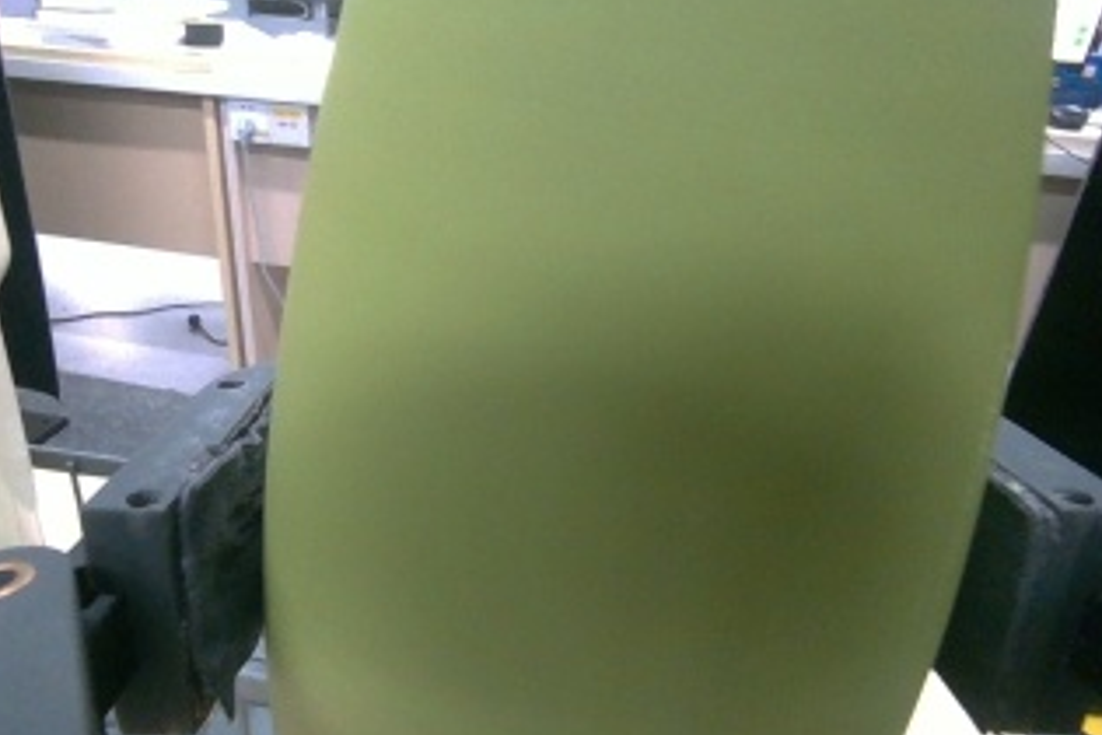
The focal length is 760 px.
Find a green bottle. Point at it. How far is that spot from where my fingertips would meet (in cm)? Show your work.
Where the fingertips would meet: at (559, 394), depth ≈ 11.2 cm
Green bottle: at (669, 351), depth ≈ 5.5 cm
Ahead = object depth − fingertip depth = 5.5 − 11.2 = -5.7 cm
Right of the fingertips ≈ 0.4 cm
Down from the fingertips ≈ -0.6 cm
Distance = √(ahead² + right² + down²) = √((-5.7)² + 0.4² + (-0.6)²) = 5.7 cm
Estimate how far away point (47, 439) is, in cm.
152.7
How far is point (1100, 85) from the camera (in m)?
1.445
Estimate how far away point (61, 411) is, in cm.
159.0
